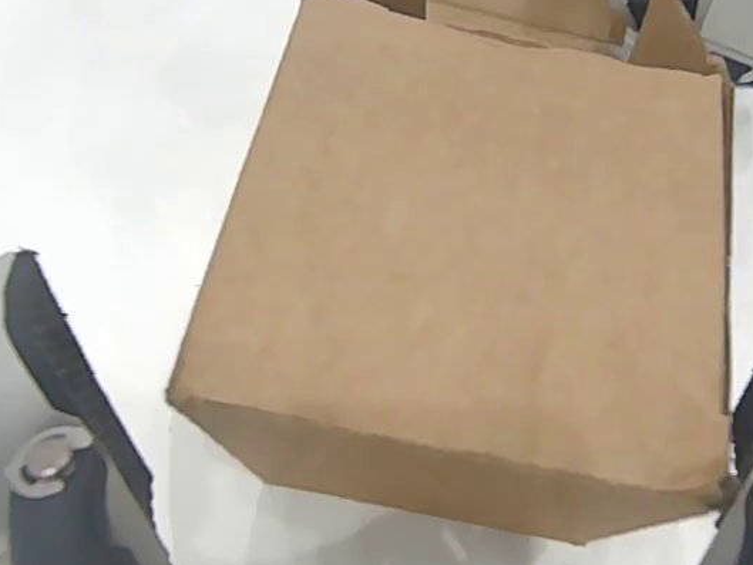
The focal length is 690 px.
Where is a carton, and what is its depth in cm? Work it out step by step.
Location: (474, 252)
Edges: (235, 189), (729, 286)
Apparent span = √((729 − 235)² + (286 − 189)²) = 503 px
True span ≈ 8.3 cm
Depth = focal length × true span / apparent span = 690 × 8.3 / 503 = 11.4 cm
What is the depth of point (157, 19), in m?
0.23
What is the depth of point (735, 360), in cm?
19.2
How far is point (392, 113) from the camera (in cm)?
12.0
